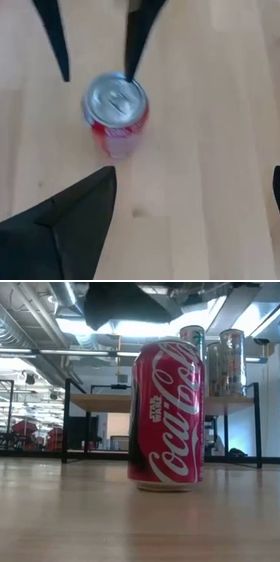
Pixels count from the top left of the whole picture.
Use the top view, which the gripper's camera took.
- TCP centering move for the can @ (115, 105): 62 mm to the left, then 5 mm up
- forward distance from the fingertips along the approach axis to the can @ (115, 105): 130 mm
